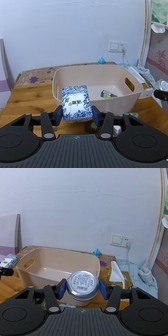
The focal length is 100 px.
How far away from the viewer does the blue-and-white floral box at (76, 102) sit?
Answer: 145 mm
Please tell me the depth of the beige bin at (134, 101) as seen from the camera.
Answer: 284 mm
Does the surface at (12, 23) lie beyond 200 mm of the camera?
Answer: yes
What depth would a depth sensor at the camera report for the surface at (48, 105)?
Answer: 363 mm
How much distance separates the camera from the surface at (58, 5)?
Answer: 439 mm
Okay, the surface at (145, 30) versus the surface at (95, 84): which one's closer to the camera?
Answer: the surface at (95, 84)
depth from camera for the surface at (65, 31)
Answer: 557 mm
